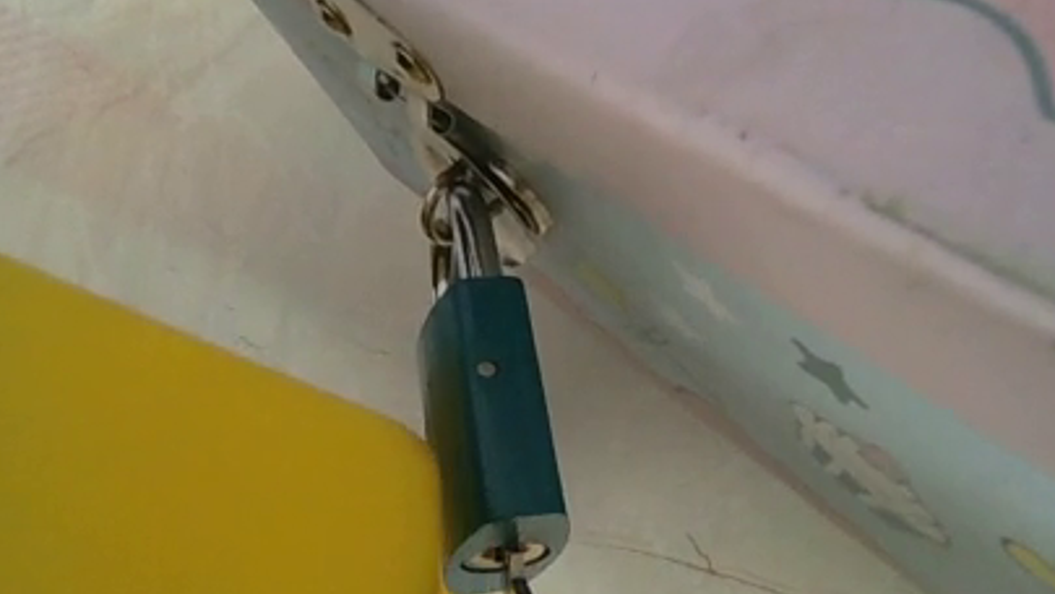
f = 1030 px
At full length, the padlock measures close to 4.3 cm.
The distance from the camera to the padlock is 9.4 cm.
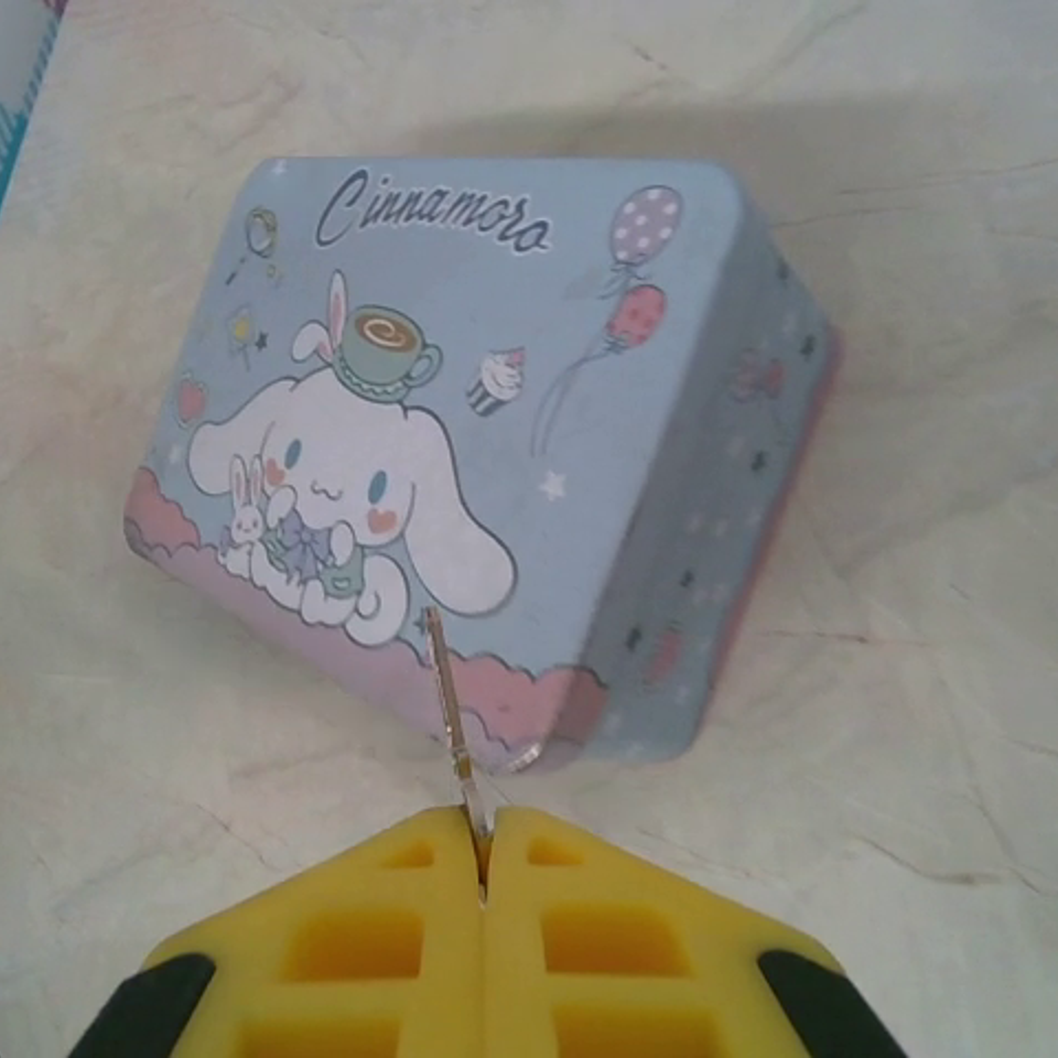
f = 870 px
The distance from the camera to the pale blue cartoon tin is 18.7 cm.
